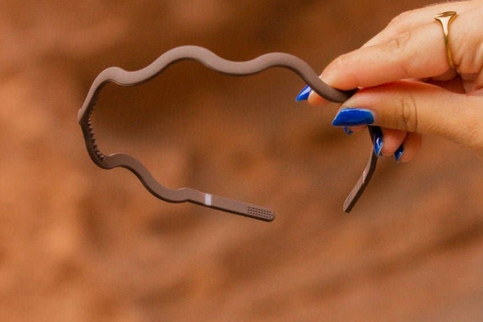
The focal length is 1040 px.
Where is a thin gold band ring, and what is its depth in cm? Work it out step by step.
Position in the image: (445, 27)
Opposite edges: (445, 12), (451, 67)
Size in pixels = sqrt((451 - 445)^2 + (67 - 12)^2) = 55 px
True size ≈ 2.3 cm
Distance = focal length * true size / size in pixels = 1040 * 2.3 / 55 = 43.5 cm
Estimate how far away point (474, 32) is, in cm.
41.9
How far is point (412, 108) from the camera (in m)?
0.427
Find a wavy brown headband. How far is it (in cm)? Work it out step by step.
Position in the image: (222, 68)
Opposite edges: (77, 117), (372, 129)
Size in pixels = sqrt((372 - 77)^2 + (129 - 117)^2) = 295 px
True size ≈ 12.5 cm
Distance = focal length * true size / size in pixels = 1040 * 12.5 / 295 = 44.1 cm
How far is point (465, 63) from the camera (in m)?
0.423
